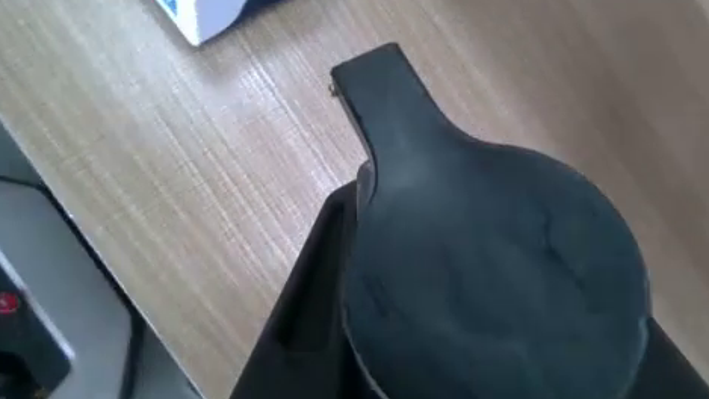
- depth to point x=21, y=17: 290 millimeters.
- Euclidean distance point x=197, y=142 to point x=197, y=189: 27 millimeters.
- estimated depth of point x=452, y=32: 340 millimeters.
